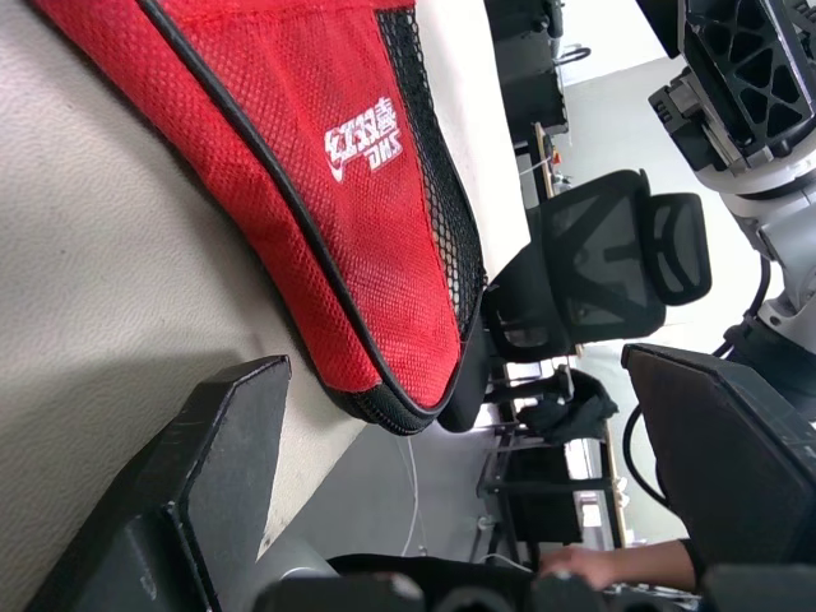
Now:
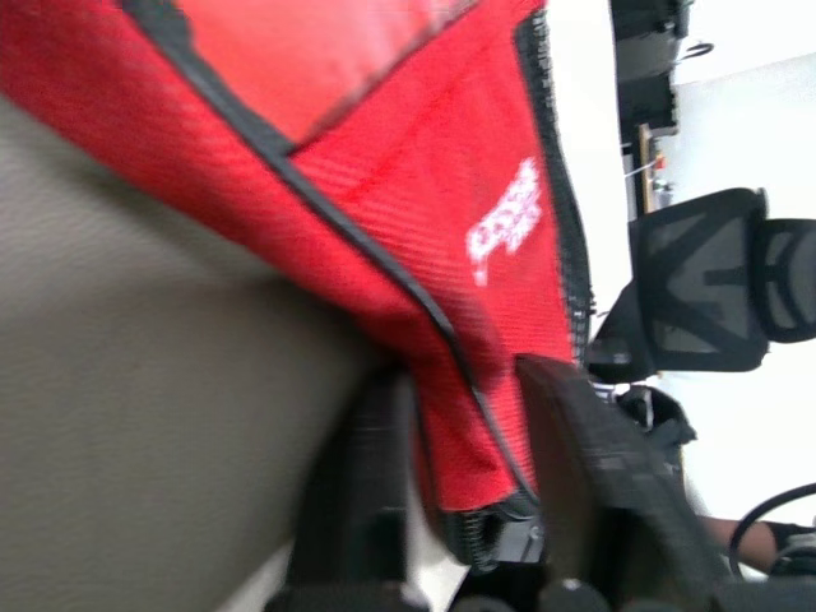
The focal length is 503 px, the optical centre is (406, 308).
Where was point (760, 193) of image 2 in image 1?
[641, 173]
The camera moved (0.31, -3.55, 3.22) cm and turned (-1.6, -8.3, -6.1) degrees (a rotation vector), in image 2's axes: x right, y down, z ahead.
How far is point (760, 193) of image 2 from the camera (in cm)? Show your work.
Match in image 1: (641, 173)
Lens distortion: too large to triangulate
Depth ≈ 110.6 cm
